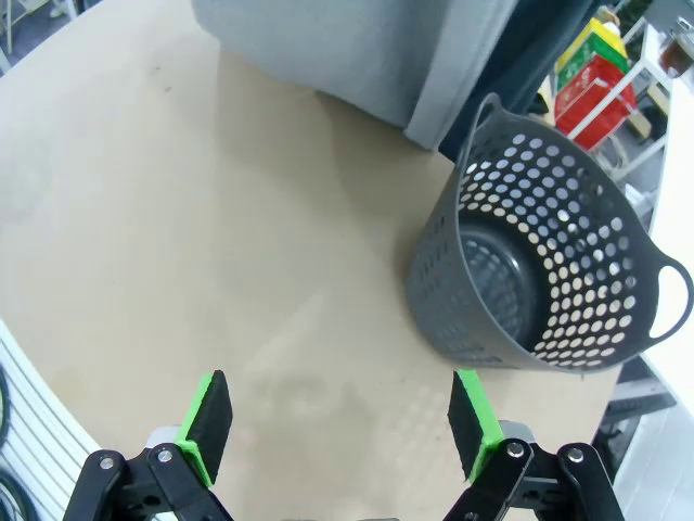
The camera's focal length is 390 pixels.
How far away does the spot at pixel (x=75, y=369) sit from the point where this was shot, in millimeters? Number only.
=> 374
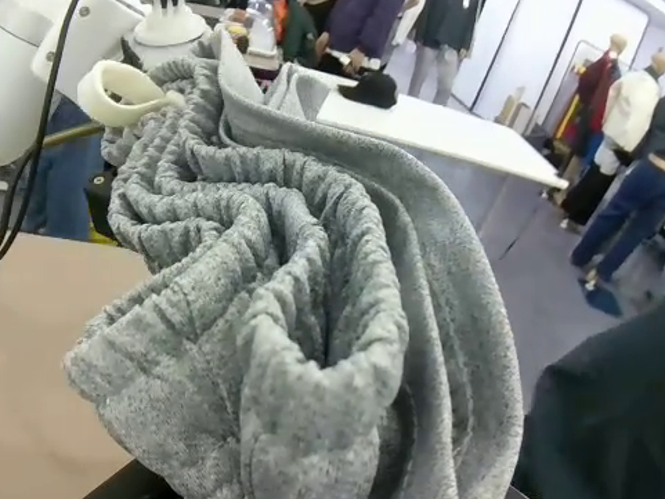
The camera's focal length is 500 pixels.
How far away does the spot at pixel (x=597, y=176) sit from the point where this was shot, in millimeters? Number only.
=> 3334
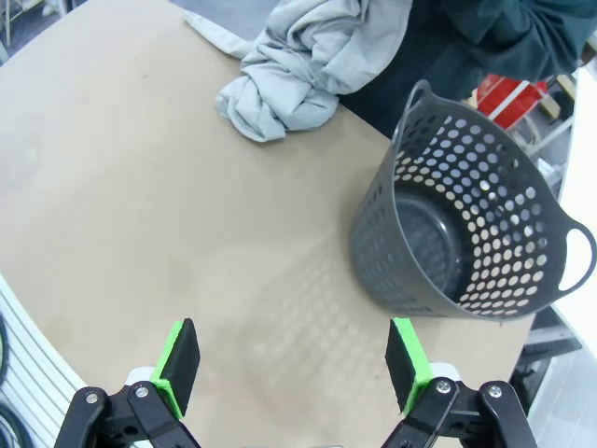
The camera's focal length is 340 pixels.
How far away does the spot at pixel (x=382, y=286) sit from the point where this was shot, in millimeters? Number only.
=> 383
